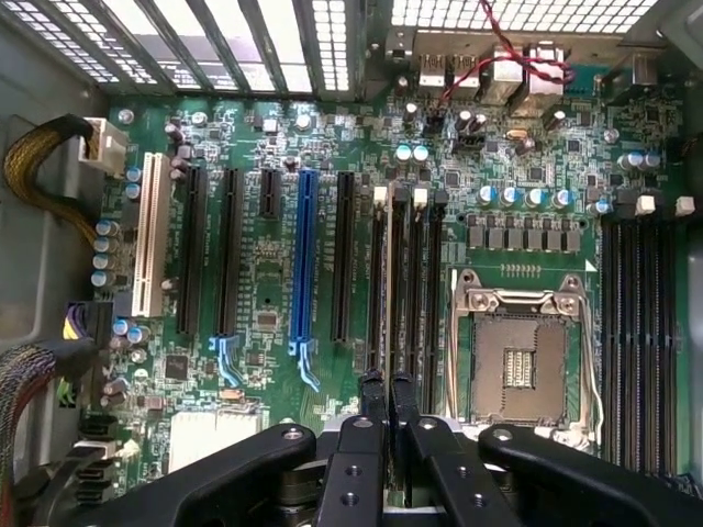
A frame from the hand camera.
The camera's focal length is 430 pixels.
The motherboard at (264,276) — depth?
9.2 inches
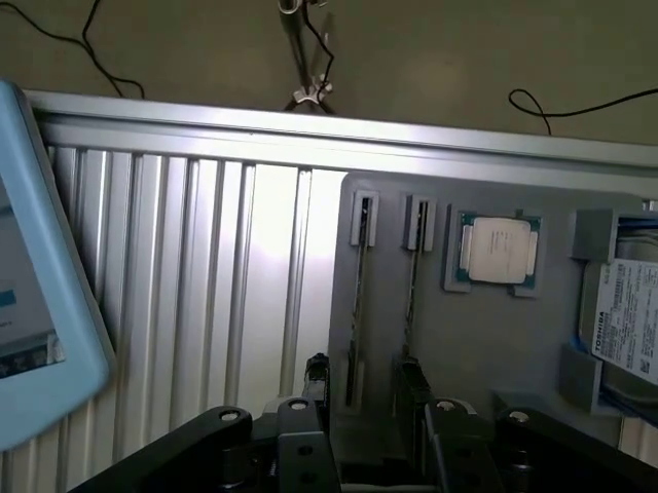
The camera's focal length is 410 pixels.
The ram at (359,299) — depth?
10.8 inches
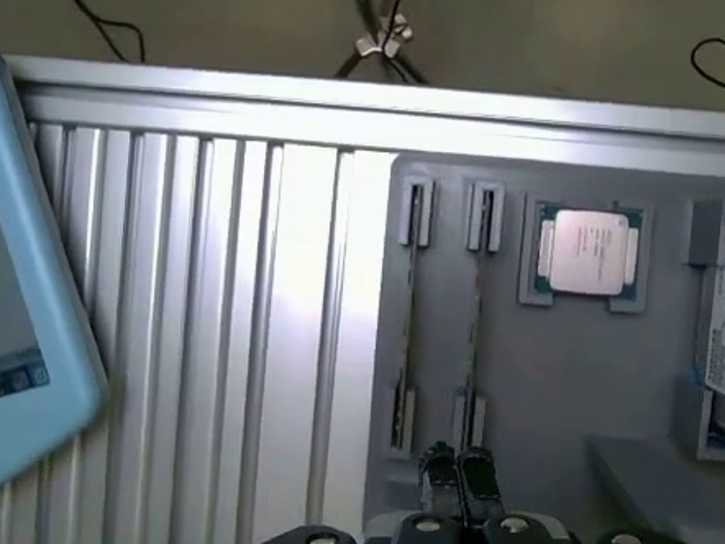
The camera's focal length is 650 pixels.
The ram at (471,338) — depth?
13.3 inches
